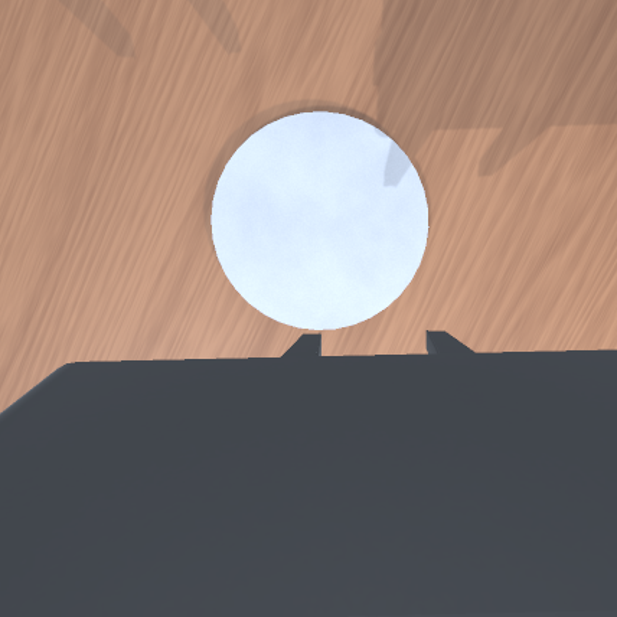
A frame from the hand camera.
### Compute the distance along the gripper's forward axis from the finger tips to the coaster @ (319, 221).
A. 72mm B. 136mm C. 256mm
A.

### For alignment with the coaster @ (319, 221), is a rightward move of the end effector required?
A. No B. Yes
A.

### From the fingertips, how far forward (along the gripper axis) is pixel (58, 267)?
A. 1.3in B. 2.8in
B.

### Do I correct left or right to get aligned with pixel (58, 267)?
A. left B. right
A.

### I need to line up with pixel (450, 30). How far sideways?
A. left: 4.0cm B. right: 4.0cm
B.

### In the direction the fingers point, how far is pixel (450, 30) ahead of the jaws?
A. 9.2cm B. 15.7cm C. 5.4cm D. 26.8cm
A.

